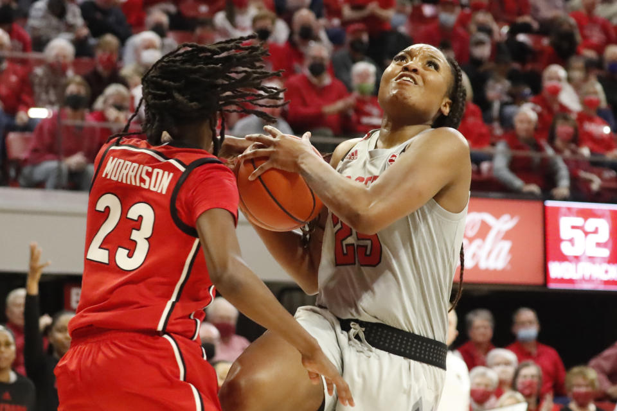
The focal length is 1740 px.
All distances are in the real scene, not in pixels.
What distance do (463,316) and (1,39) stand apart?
6.26 meters

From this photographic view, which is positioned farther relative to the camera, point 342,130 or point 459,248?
point 342,130

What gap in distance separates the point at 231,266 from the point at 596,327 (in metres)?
14.1

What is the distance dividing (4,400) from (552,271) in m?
6.37

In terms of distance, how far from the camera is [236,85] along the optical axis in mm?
5422

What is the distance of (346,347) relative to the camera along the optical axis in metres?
5.49

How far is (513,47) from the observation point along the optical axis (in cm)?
2129

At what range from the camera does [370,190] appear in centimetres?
533

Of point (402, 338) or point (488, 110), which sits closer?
point (402, 338)

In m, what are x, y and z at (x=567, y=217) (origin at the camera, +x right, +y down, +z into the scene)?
(2.32, 0.11, 15.61)

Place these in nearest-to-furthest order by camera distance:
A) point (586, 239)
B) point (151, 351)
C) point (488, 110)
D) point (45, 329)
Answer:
point (151, 351), point (45, 329), point (586, 239), point (488, 110)

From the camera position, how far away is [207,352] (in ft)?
42.0

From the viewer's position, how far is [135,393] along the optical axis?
4807 mm

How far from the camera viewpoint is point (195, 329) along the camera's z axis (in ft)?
16.8

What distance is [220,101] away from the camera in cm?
537

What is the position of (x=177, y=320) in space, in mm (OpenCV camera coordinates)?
(-377, 329, 4993)

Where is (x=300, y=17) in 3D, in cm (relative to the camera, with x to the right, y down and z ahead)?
(-8, -193, 1786)

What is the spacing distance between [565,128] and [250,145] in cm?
1141

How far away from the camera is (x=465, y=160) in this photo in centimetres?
563

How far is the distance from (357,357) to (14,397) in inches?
227

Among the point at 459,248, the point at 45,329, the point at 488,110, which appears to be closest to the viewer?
the point at 459,248

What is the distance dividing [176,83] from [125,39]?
1223 centimetres

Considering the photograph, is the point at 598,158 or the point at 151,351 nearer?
the point at 151,351
